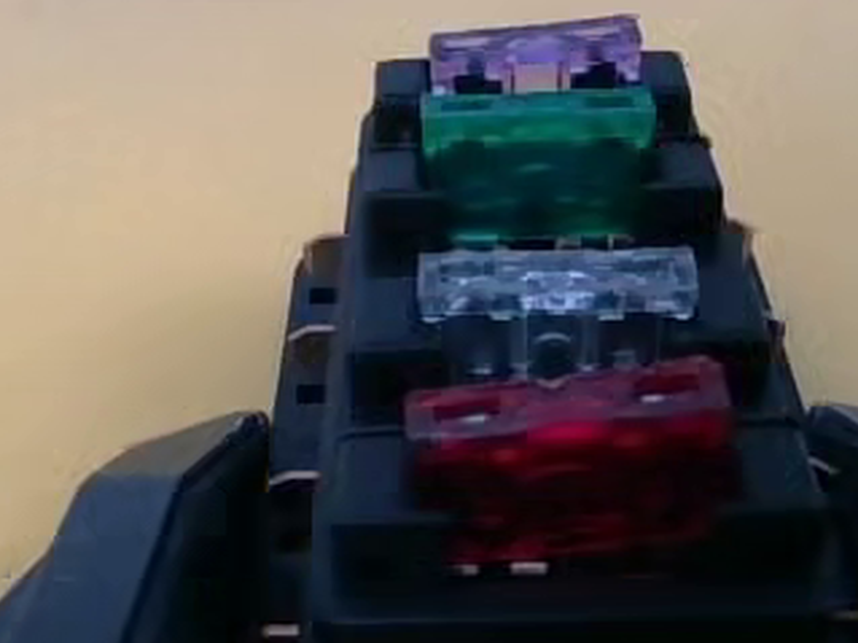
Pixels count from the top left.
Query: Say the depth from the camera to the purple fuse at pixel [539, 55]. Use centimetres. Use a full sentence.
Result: The distance between the lens and the purple fuse at pixel [539, 55] is 11.3 cm.
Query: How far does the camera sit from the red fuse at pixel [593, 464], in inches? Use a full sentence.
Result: The red fuse at pixel [593, 464] appears at a camera distance of 2.9 in.
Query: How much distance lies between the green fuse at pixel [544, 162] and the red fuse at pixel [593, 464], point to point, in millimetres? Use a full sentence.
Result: From the green fuse at pixel [544, 162] to the red fuse at pixel [593, 464] it is 38 mm.
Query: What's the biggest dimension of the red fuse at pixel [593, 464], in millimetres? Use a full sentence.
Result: The actual length of the red fuse at pixel [593, 464] is close to 22 mm.
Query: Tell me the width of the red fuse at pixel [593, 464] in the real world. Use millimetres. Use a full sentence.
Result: Edge to edge, the red fuse at pixel [593, 464] spans 12 mm.
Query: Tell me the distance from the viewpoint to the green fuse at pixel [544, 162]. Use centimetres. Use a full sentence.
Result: The estimated depth of the green fuse at pixel [544, 162] from the camera is 10.2 cm.
